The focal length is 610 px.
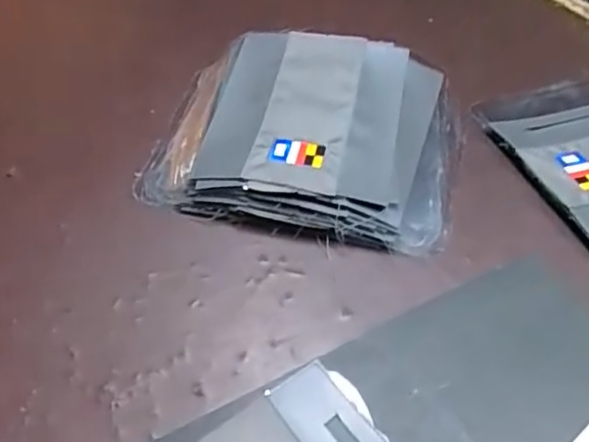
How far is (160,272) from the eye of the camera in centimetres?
49.1

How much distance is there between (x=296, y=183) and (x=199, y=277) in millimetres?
117

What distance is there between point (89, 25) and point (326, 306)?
0.922m

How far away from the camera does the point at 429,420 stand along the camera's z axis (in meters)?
0.411

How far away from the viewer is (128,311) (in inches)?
18.19

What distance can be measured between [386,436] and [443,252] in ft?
0.575

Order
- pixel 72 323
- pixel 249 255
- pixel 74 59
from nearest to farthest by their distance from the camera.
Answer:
pixel 72 323 → pixel 249 255 → pixel 74 59

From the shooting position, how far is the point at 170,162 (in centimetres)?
57.1

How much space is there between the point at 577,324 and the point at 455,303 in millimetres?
92

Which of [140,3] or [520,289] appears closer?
[520,289]

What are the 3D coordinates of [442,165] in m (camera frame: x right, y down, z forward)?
(0.141, -0.053, 0.581)

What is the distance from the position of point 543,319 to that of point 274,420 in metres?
0.224

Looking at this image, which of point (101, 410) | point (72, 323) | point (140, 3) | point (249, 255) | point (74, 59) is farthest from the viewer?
point (74, 59)

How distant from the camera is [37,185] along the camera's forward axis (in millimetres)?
557

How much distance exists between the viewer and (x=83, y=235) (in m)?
0.520

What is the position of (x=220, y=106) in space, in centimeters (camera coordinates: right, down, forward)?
(-7.3, -11.3, 59.8)

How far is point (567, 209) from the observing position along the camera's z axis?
542mm

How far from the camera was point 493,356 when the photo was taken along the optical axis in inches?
17.44

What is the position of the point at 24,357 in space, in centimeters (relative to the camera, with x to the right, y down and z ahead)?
(-19.4, 9.8, 43.5)

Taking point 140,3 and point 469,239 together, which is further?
point 140,3

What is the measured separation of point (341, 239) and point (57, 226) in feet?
0.804

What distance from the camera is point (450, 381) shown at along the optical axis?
0.429m
